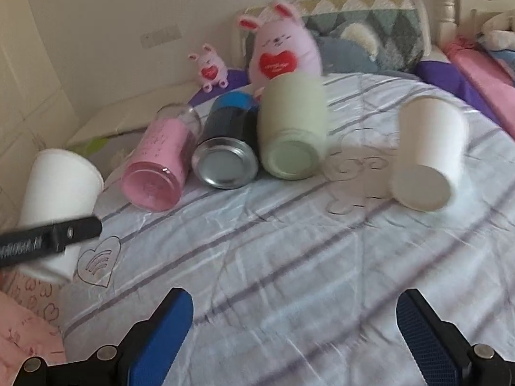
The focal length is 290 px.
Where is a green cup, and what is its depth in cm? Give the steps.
Position in the image: (293, 117)
Endpoints: (257, 124), (327, 126)
Size in pixels = √((327 - 257)² + (126 - 124)²) = 70 px
True size ≈ 6.6 cm
Depth = focal length × true size / size in pixels = 290 × 6.6 / 70 = 27.3 cm
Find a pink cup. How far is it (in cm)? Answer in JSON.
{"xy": [158, 167], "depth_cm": 25.1}
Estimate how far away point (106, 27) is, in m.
1.078
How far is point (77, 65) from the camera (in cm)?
125.0
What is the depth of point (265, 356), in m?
0.166
